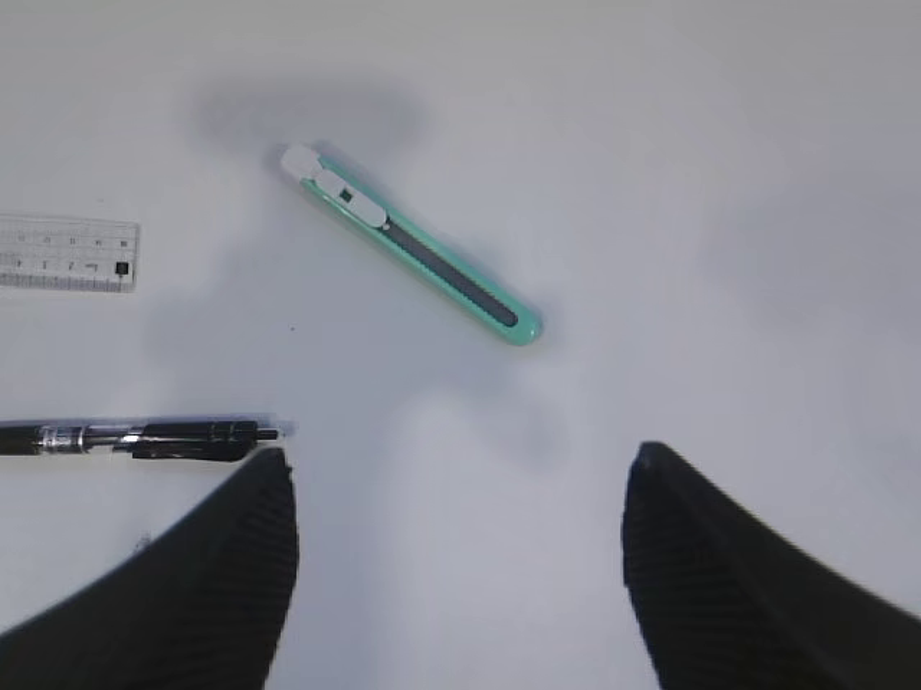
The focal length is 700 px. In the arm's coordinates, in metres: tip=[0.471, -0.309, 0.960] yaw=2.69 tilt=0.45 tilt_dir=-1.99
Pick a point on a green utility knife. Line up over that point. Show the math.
Green utility knife: pixel (324, 178)
Going straight down, the gripper lands at: (454, 390)
Gap right in the picture: about -0.054 m
Gap up in the picture: about 0.087 m
Picture right, in the arm's axes = (cos(yaw), sin(yaw)) = (cos(2.69), sin(2.69)) = (-0.900, 0.436)
Picture up, in the arm's axes = (-sin(yaw), cos(yaw)) = (-0.436, -0.900)
Move = gap right * picture right + gap up * picture up = -0.054 * (-0.900, 0.436) + 0.087 * (-0.436, -0.900) = (0.011, -0.102) m
New position = tip + move = (0.471, -0.309) + (0.011, -0.102) = (0.482, -0.411) m
Length of the move = sqrt(0.011^2 + (-0.102)^2) = 0.103 m
Already lined up (within 0.02 m)? 0.103 >= 0.02, so no
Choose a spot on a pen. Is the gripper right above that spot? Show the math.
Pen: pixel (209, 439)
Going straight down, the gripper lands at: (454, 390)
Gap right in the picture: about -0.097 m
Gap up in the picture: about -0.017 m
Picture right, in the arm's axes = (cos(yaw), sin(yaw)) = (cos(2.69), sin(2.69)) = (-0.900, 0.436)
Picture up, in the arm's axes = (-sin(yaw), cos(yaw)) = (-0.436, -0.900)
Move = gap right * picture right + gap up * picture up = -0.097 * (-0.900, 0.436) + (-0.017) * (-0.436, -0.900) = (0.095, -0.027) m
New position = tip + move = (0.471, -0.309) + (0.095, -0.027) = (0.566, -0.336) m
Length of the move = sqrt(0.095^2 + (-0.027)^2) = 0.099 m
Lined up (within 0.02 m)? 0.099 >= 0.02, so no
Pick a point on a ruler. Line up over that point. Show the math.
Ruler: pixel (78, 255)
Going straight down, the gripper lands at: (454, 390)
Gap right in the picture: about -0.157 m
Gap up in the picture: about 0.057 m
Picture right, in the arm's axes = (cos(yaw), sin(yaw)) = (cos(2.69), sin(2.69)) = (-0.900, 0.436)
Picture up, in the arm's axes = (-sin(yaw), cos(yaw)) = (-0.436, -0.900)
Move = gap right * picture right + gap up * picture up = -0.157 * (-0.900, 0.436) + 0.057 * (-0.436, -0.900) = (0.116, -0.120) m
New position = tip + move = (0.471, -0.309) + (0.116, -0.120) = (0.587, -0.429) m
Length of the move = sqrt(0.116^2 + (-0.120)^2) = 0.167 m
Already lined up (within 0.02 m)? 0.167 >= 0.02, so no
